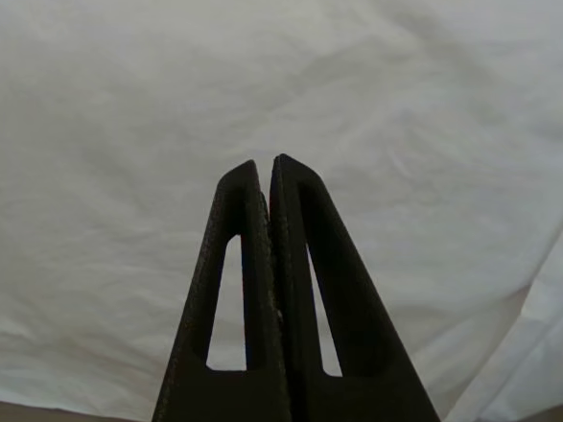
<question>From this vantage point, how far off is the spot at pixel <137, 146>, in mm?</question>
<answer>~391 mm.</answer>
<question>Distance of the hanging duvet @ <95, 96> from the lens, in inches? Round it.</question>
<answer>~15 in.</answer>
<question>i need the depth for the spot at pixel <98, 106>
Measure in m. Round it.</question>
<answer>~0.38 m.</answer>
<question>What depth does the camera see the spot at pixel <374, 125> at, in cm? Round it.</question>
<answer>~40 cm.</answer>
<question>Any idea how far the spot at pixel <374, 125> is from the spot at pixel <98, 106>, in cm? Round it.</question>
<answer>~17 cm.</answer>
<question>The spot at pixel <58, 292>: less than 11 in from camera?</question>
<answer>No.</answer>
